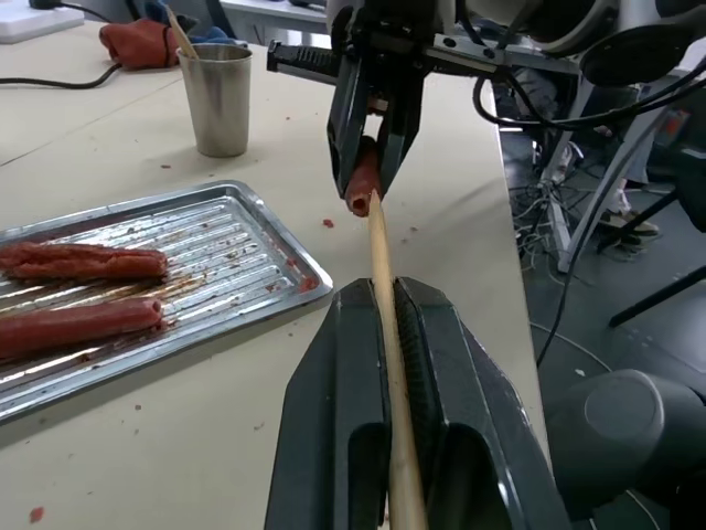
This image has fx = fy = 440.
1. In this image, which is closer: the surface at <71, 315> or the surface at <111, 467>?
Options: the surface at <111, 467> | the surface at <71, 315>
the surface at <111, 467>
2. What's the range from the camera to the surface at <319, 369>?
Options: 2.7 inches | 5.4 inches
2.7 inches
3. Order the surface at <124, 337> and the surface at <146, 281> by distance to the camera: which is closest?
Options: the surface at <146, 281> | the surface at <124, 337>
the surface at <124, 337>
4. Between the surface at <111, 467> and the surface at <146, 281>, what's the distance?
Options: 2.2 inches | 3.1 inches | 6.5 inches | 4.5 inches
4.5 inches
